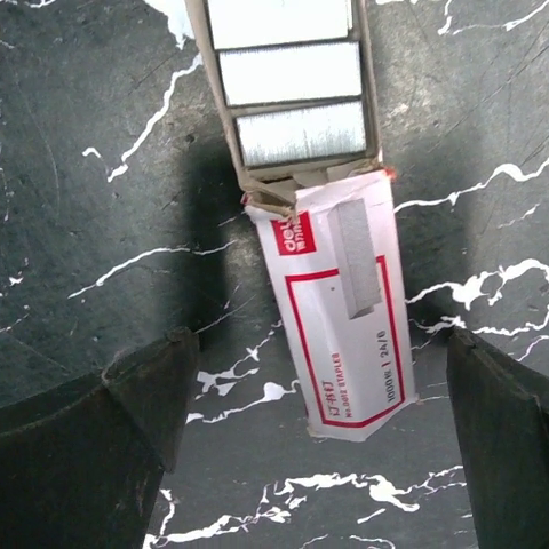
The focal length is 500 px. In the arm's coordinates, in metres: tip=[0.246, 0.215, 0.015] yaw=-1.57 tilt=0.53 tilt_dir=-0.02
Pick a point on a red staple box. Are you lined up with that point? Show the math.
Red staple box: at (345, 309)
Going straight down, the gripper lands at: (319, 338)
Error right in the image ≈ 0.007 m
Error up in the image ≈ 0.019 m
Image right, in the arm's axes = (cos(yaw), sin(yaw)) = (cos(-1.57), sin(-1.57)) = (0.001, -1.000)
Image up, in the arm's axes = (-sin(yaw), cos(yaw)) = (1.000, 0.001)
Move = error right × image right + error up × image up = 0.007 × (0.001, -1.000) + 0.019 × (1.000, 0.001) = (0.019, -0.007) m
Goal = tip + move = (0.246, 0.215) + (0.019, -0.007) = (0.265, 0.208) m
Length of the move = √(0.019² + (-0.007)²) = 0.02025 m
Lined up (within 0.02 m)? 0.02025 ≥ 0.02, so no
